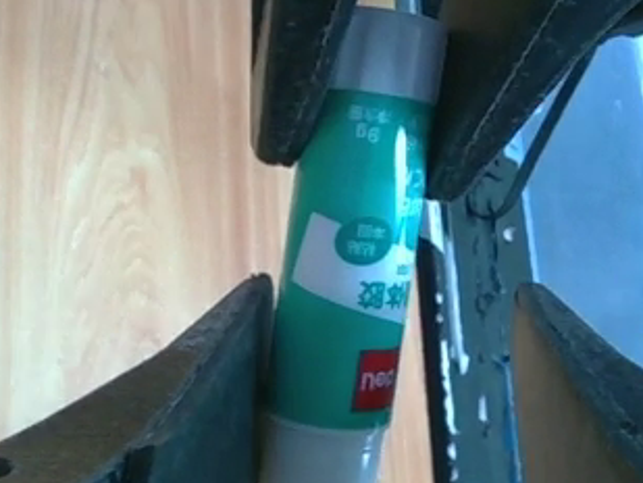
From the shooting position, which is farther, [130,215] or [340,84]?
[130,215]

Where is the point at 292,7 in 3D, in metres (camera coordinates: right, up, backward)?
(-0.003, 0.027, -0.103)

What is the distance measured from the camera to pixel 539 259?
0.548 meters

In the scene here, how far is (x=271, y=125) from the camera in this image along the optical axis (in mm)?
122

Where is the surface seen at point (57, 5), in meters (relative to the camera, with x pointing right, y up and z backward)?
(-0.075, 0.068, -0.262)

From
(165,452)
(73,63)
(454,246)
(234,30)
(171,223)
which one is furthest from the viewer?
(454,246)

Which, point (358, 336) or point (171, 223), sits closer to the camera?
point (358, 336)

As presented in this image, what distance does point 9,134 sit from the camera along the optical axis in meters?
0.240

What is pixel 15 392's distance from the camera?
227 millimetres

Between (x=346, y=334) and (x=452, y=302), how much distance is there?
31.8 cm

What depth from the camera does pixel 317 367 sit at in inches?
5.01

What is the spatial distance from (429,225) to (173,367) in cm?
33.9

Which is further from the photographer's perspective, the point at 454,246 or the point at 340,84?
the point at 454,246

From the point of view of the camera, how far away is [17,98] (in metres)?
0.244

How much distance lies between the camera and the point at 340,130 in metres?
0.124

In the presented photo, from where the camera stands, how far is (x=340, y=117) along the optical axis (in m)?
0.124

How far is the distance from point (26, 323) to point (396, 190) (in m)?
0.140

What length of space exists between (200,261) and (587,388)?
0.209 m

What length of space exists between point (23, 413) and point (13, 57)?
9.3cm

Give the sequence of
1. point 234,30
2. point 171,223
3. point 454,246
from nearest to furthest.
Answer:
point 171,223, point 234,30, point 454,246

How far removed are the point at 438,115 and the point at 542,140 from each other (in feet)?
1.332

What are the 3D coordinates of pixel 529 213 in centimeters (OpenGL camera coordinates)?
(13.0, 1.8, -55.0)

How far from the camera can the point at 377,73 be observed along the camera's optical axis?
0.122 metres
